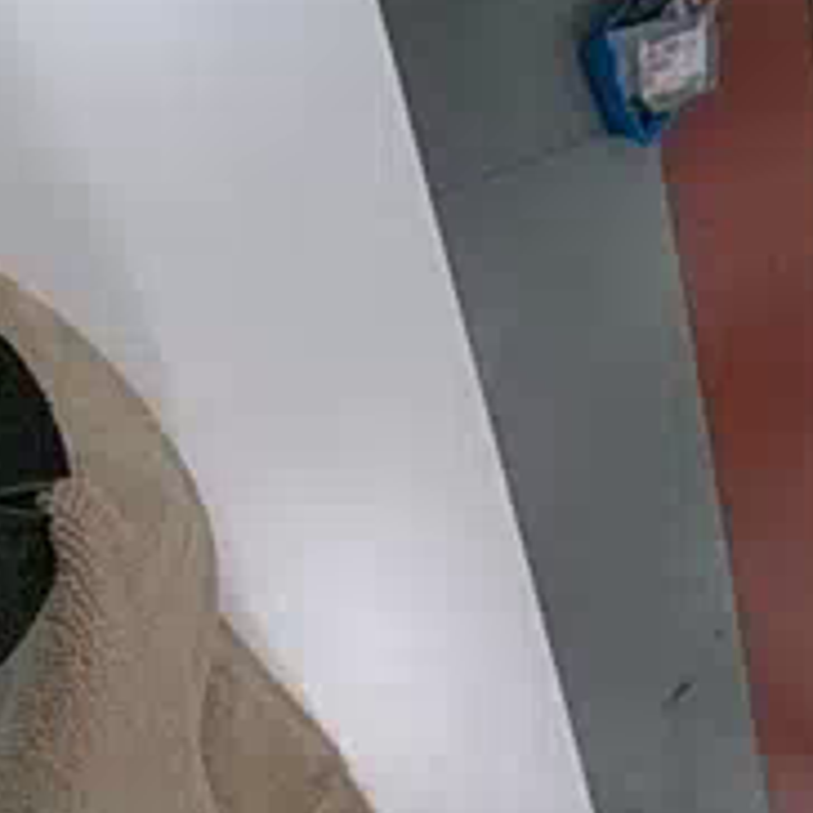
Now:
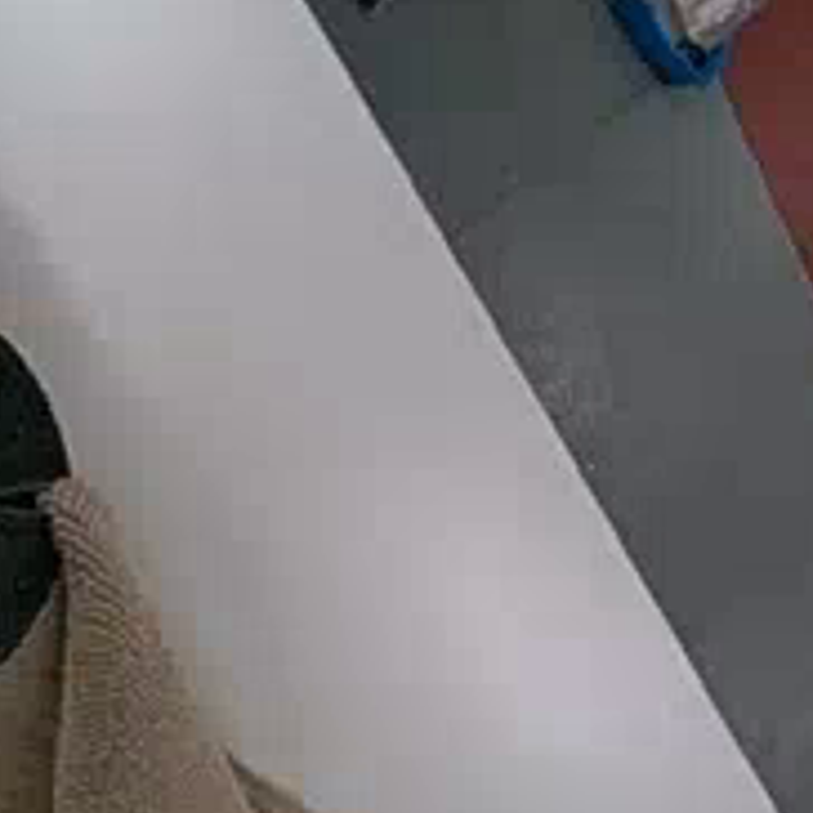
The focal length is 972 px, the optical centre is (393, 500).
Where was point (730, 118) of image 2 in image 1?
[659, 177]
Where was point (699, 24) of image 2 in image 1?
[652, 87]
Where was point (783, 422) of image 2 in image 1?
[640, 475]
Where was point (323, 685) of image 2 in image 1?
[224, 558]
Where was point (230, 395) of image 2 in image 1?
[202, 257]
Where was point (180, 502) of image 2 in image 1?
[133, 344]
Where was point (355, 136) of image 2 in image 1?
[370, 53]
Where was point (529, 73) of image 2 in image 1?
[490, 84]
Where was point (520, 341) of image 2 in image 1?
hidden
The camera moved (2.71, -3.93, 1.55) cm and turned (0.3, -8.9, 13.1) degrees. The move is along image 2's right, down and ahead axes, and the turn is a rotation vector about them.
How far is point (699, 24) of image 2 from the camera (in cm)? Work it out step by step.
In image 1: (652, 87)
Lens distortion: small
Corrected for the turn = (652, 87) rotated by (-0.3, 8.9, -13.1) degrees = (712, 6)
Disparity in y = 6 - 24 = -18 px
Pixels from centre = 6 - 500 = -494 px
Depth = (focal length * move down - pixels from centre * move ahead) / disparity = (972 * (-3.93) - (-494) * 1.55) / (-18) = (-3819.96 - (-765.7)) / (-18) = -3054.26 / (-18) = 169.7 cm
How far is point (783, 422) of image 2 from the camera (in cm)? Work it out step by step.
In image 1: (640, 475)
Lens distortion: small
Corrected for the turn = (640, 475) rotated by (-0.3, 8.9, -13.1) degrees = (795, 403)
Disparity in y = 403 - 422 = -19 px
Pixels from centre = 403 - 500 = -97 px
Depth = (focal length * move down - pixels from centre * move ahead) / disparity = (972 * (-3.93) - (-97) * 1.55) / (-19) = (-3819.96 - (-150.35)) / (-19) = -3669.61 / (-19) = 193.1 cm
